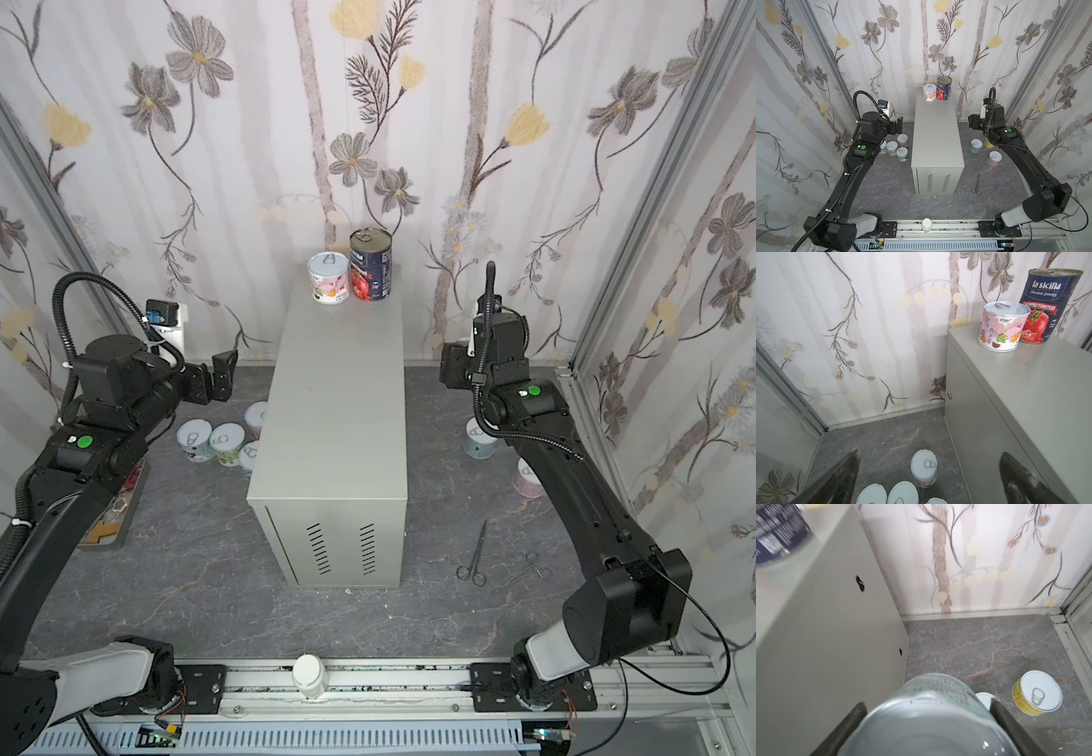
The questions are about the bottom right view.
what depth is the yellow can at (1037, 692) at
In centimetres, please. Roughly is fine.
The camera is 32 cm from the yellow can at (1037, 692).

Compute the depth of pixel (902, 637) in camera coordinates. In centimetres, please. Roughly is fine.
I'd say 44 cm.

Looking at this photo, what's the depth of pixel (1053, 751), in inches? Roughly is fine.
13 in from the camera.

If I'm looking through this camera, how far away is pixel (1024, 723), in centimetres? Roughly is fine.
Approximately 35 cm.

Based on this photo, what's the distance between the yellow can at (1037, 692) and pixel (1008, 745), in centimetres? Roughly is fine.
Around 33 cm, point to point.

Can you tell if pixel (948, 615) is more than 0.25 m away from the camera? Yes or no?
yes

